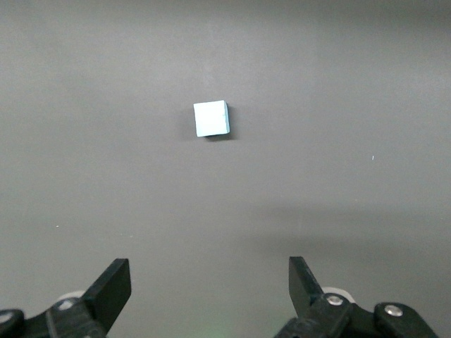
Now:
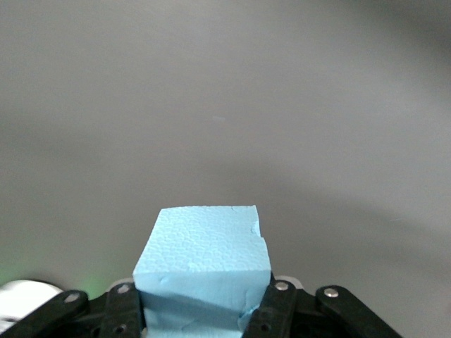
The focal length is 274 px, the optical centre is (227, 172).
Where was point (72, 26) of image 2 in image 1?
[235, 128]
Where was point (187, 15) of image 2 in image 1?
[322, 90]
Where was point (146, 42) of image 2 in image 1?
[293, 120]
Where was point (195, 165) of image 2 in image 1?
[358, 207]
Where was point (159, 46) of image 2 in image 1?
[305, 119]
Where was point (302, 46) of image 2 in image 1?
[427, 78]
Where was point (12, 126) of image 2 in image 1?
[198, 218]
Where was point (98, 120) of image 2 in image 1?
[266, 194]
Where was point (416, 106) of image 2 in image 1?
out of view
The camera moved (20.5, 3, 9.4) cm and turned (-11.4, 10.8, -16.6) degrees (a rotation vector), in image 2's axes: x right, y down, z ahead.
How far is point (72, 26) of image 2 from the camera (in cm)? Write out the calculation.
Match in image 1: (235, 128)
Lens distortion: small
Without the rotation = (235, 128) rotated by (11.4, -10.8, 16.6) degrees = (204, 66)
Disparity in x = 204 - 72 = 132 px
Pixels from centre = 204 - 227 = -23 px
Depth = (focal length × move right - pixels from centre × move ahead) / disparity = (274 × 20.5 - (-23) × 9.4) / 132 = (5617 - (-216.2)) / 132 = 5833.2 / 132 = 44.2 cm
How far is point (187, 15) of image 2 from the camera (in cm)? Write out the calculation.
Match in image 1: (322, 90)
Lens distortion: small
Without the rotation = (322, 90) rotated by (11.4, -10.8, 16.6) degrees = (300, 58)
Disparity in x = 300 - 187 = 113 px
Pixels from centre = 300 - 227 = 73 px
Depth = (focal length × move right - pixels from centre × move ahead) / disparity = (274 × 20.5 - 73 × 9.4) / 113 = (5617 - 686.2) / 113 = 4930.8 / 113 = 43.6 cm
